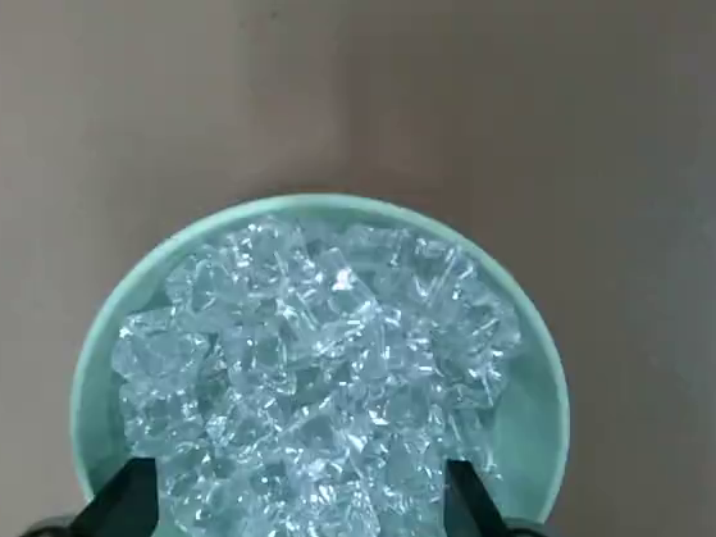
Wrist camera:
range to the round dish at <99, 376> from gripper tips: 0.067 metres
